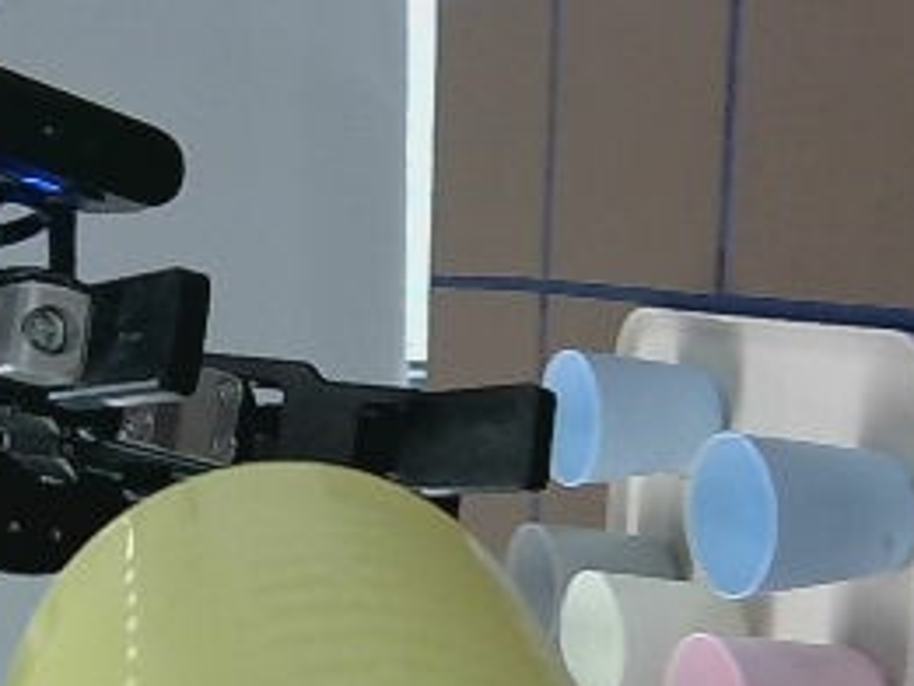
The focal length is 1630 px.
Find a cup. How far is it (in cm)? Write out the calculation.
Position in the image: (779, 512)
Edge pixels: (803, 442), (803, 586)
Span in the image = 586 - 442 = 144 px
True span ~ 6.5 cm
Depth = focal length * true span / span in the image = 1630 * 6.5 / 144 = 73.6 cm
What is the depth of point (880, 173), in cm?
77.1
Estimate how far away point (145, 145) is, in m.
0.442
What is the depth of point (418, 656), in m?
0.144
